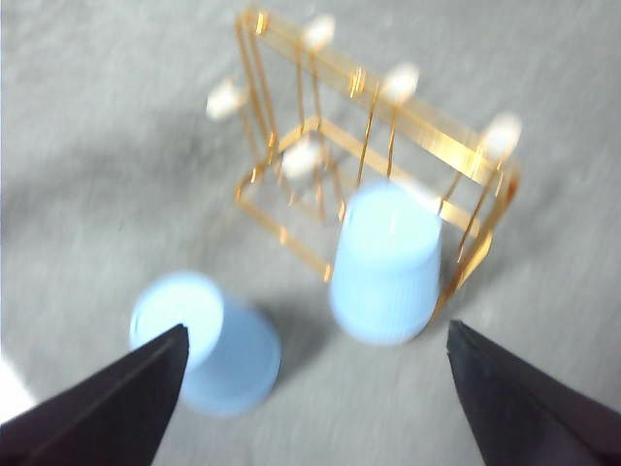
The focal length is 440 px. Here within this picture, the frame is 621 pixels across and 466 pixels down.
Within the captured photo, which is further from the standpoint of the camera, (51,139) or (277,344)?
(51,139)

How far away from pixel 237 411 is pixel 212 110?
0.764 feet

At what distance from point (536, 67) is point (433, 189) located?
197 millimetres

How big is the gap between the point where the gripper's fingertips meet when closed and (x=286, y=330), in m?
0.27

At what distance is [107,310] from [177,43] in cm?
34.5

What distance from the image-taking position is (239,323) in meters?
0.29

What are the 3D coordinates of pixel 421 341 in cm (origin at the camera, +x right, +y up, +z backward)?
(8.6, -9.2, -36.6)

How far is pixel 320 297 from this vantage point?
39.0 centimetres

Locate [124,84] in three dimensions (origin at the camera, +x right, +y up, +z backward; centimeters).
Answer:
(-23.3, 17.7, -53.0)

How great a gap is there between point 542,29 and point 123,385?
22.81 inches

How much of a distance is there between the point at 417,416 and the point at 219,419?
0.514ft

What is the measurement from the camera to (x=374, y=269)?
0.24m

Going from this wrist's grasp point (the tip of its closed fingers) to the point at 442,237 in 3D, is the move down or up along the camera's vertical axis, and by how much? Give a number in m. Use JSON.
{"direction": "up", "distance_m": 0.024}

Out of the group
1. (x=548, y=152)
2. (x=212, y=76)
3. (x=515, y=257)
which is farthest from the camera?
(x=212, y=76)

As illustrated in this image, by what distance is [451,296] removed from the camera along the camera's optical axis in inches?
14.96

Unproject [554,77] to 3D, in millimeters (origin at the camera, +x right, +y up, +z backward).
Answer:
(256, 167, -476)

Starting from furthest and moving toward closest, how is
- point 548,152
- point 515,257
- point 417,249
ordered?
point 548,152 > point 515,257 > point 417,249

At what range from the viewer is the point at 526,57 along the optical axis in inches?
19.36

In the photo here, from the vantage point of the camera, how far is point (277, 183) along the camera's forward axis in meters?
0.45

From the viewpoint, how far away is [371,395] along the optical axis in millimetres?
350

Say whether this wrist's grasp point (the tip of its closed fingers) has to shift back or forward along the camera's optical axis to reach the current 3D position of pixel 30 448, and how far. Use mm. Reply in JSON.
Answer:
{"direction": "back", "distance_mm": 55}

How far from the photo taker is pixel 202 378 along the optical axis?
0.886 feet

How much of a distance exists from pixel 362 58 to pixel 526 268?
11.79 inches

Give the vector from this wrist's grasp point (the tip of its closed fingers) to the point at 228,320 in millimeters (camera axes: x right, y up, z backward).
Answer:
(-55, -24, -141)

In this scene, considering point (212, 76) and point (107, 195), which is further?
point (212, 76)

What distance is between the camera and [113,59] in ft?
1.81

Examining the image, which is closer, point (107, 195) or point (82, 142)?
point (107, 195)
